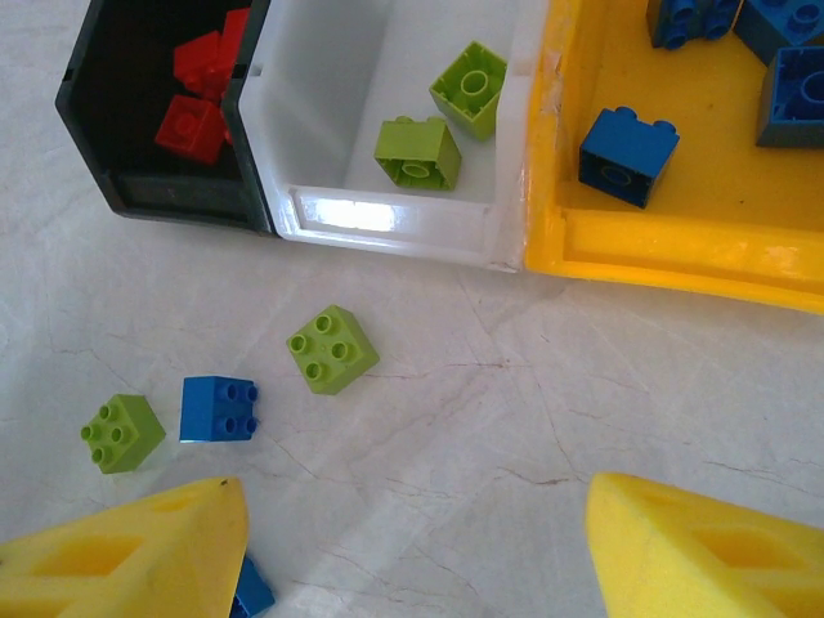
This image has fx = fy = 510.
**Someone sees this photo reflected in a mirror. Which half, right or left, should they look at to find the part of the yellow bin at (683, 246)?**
left

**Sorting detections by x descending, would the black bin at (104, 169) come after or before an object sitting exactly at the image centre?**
after

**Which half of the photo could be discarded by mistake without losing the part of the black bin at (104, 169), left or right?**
right

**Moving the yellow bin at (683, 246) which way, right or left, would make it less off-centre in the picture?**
left

